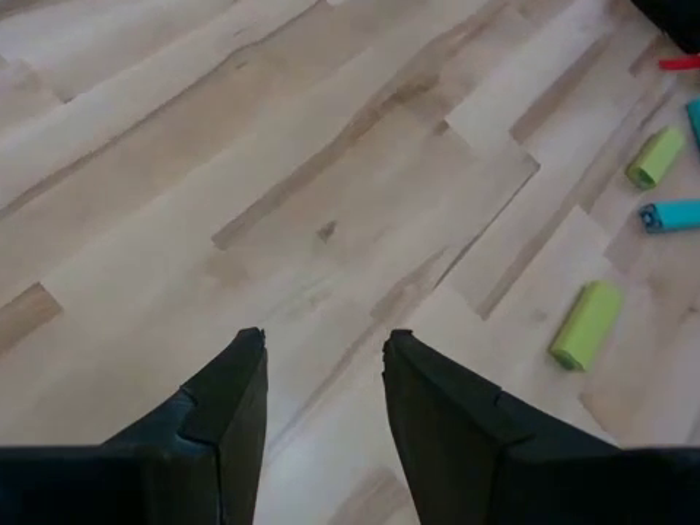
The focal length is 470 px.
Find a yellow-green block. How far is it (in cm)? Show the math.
Location: (582, 333)
Edge pixels: (569, 315), (608, 336)
Apparent span = √((608 − 569)² + (336 − 315)²) = 44 px
Actual span ≈ 3.1 cm
Depth = focal length × actual span / apparent span = 470 × 3.1 / 44 = 33.1 cm
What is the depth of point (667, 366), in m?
0.38
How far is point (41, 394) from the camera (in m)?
0.26
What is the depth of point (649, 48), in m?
0.50
